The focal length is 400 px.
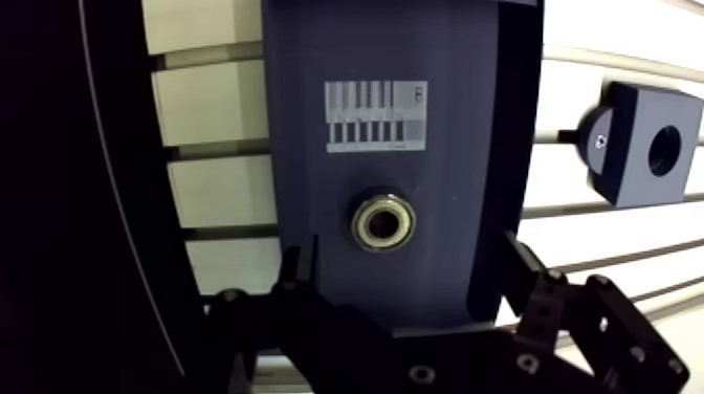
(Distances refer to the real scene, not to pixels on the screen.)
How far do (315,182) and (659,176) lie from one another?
22.0 centimetres

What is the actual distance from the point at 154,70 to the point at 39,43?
0.075 m

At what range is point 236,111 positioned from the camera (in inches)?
7.64

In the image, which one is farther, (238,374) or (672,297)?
(672,297)

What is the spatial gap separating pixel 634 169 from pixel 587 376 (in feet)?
0.568

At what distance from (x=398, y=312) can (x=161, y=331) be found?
160 millimetres

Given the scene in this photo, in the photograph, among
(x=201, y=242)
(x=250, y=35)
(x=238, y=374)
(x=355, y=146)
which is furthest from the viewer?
(x=201, y=242)

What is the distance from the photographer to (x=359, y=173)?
0.206 metres

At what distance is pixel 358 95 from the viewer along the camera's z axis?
188 millimetres

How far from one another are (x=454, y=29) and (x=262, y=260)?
0.166 m

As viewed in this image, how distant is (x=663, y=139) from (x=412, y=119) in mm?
182

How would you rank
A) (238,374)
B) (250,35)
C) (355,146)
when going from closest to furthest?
(238,374)
(250,35)
(355,146)

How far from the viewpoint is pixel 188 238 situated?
229 mm

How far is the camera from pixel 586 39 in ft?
0.602

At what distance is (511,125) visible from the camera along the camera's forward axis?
0.189 m

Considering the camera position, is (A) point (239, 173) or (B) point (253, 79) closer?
(B) point (253, 79)

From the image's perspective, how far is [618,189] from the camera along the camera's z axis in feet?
0.659

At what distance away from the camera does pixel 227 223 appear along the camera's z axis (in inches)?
8.71

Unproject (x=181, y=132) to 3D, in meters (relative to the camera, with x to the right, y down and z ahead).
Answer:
(-0.080, -0.036, 0.196)

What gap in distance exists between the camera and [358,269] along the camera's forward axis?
0.762ft

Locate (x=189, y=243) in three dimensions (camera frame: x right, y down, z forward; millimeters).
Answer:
(-87, 25, 227)

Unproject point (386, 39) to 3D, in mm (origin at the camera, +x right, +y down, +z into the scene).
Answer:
(23, -76, 177)
